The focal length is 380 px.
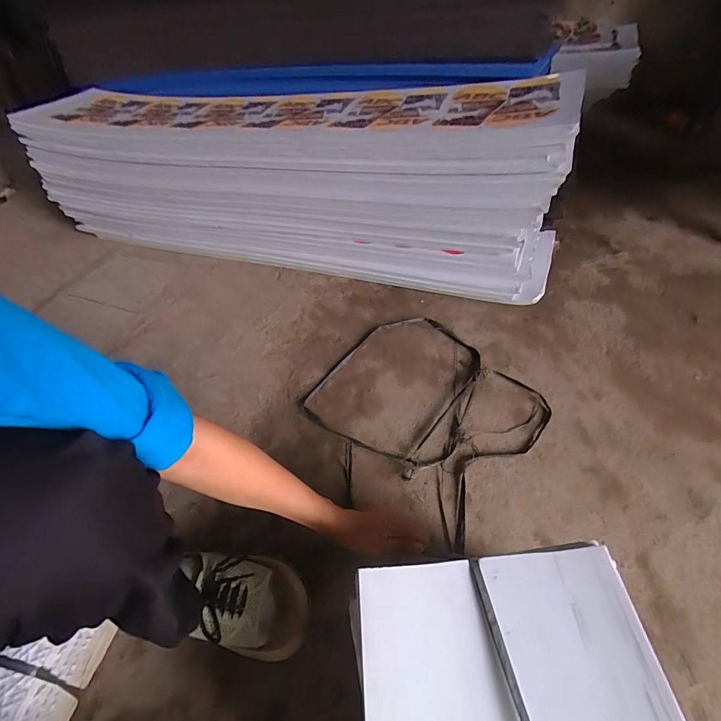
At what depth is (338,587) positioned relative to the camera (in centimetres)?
48.6

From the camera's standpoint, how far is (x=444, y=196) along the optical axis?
72.8 centimetres

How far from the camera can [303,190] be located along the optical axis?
81.6 cm

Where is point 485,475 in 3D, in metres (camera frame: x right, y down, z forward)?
(0.192, 0.180, 0.591)

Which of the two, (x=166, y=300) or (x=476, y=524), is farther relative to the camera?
(x=166, y=300)

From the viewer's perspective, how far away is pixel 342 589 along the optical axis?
484 millimetres

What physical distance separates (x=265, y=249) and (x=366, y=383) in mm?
494

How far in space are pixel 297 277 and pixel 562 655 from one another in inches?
35.19

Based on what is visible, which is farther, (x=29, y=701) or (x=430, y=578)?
(x=29, y=701)

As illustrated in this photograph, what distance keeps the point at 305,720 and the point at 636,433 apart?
0.616 meters

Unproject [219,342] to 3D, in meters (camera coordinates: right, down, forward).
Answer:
(-0.310, -0.038, 0.806)

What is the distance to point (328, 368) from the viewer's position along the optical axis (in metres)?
0.745

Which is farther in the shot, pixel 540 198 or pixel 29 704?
pixel 540 198

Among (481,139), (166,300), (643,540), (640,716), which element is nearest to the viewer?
(640,716)

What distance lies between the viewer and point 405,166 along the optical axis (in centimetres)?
70.8

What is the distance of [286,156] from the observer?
77.0 centimetres

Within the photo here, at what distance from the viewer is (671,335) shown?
29.63 inches

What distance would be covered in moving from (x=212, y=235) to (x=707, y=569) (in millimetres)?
1156

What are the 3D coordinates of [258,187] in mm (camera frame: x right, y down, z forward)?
(-236, -392, 853)

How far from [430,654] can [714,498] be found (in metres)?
0.517

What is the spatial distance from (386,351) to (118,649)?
605 mm

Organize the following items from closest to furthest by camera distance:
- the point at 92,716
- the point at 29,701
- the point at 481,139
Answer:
the point at 29,701 < the point at 92,716 < the point at 481,139

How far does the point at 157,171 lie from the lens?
0.916m
